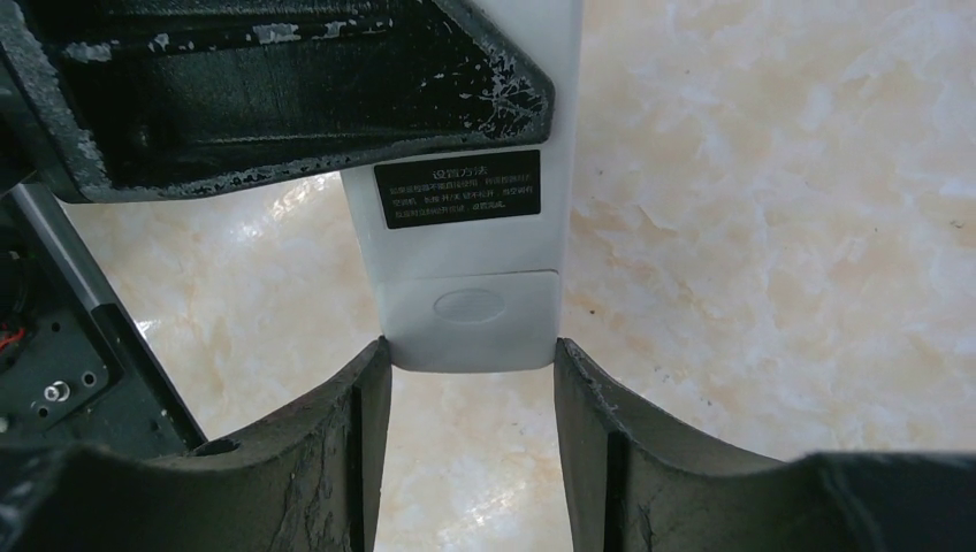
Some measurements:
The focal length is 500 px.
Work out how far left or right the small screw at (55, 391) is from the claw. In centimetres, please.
27.5 to the left
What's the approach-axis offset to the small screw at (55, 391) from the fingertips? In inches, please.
2.7
